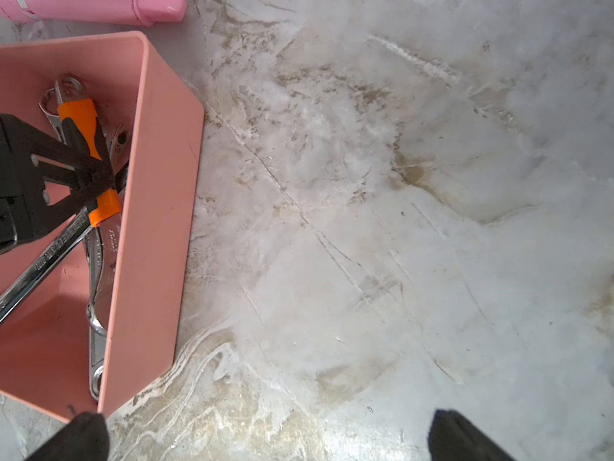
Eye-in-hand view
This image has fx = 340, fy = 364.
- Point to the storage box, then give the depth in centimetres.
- (158, 258), 23.5 cm
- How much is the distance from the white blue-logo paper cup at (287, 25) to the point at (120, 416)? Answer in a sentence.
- I don't see the white blue-logo paper cup anywhere in the frame.
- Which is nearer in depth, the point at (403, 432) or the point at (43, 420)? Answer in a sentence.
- For the point at (403, 432) versus the point at (43, 420), closer to the camera is the point at (403, 432).
